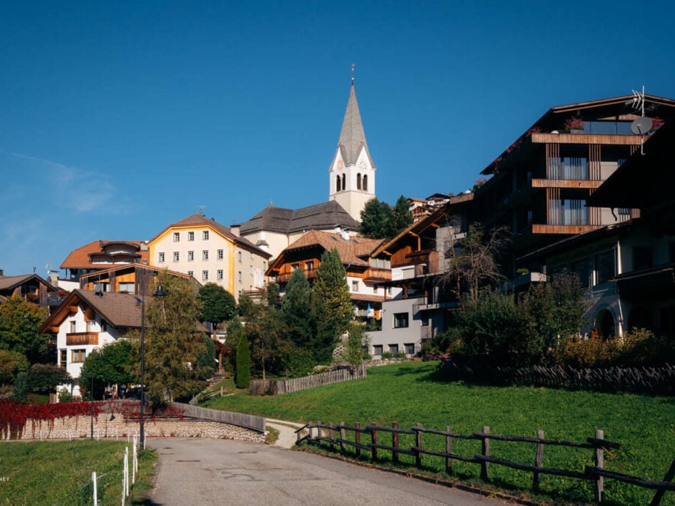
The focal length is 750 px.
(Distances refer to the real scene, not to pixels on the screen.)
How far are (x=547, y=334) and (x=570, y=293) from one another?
241 centimetres

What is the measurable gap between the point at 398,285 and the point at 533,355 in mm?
33849

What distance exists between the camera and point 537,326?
3288cm

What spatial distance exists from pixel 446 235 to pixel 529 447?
140 feet

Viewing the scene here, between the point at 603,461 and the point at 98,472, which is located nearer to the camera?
the point at 603,461

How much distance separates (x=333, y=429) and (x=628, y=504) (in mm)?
15715

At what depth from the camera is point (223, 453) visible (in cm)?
3404

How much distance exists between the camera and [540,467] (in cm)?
1745

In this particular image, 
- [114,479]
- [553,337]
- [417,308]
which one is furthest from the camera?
[417,308]

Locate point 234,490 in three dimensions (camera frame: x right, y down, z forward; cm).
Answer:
(-290, 668, 2106)

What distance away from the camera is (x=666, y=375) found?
24857 mm

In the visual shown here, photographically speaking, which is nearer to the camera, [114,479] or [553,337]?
[114,479]

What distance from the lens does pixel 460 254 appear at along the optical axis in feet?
192

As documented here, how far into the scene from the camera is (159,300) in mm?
53650

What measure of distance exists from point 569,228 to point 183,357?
2715 centimetres

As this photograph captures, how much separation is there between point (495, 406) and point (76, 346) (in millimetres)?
49440

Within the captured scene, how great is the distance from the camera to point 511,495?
18000 mm

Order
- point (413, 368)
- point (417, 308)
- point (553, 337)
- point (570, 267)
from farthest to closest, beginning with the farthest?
point (417, 308) → point (413, 368) → point (570, 267) → point (553, 337)

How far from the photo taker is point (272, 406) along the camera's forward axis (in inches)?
1860

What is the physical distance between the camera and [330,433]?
31.5 m

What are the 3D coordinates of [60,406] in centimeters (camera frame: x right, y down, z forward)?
(-1987, 1106, 5361)

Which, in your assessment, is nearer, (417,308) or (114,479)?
(114,479)

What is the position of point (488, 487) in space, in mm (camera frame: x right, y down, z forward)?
(3802, 5903, 18963)
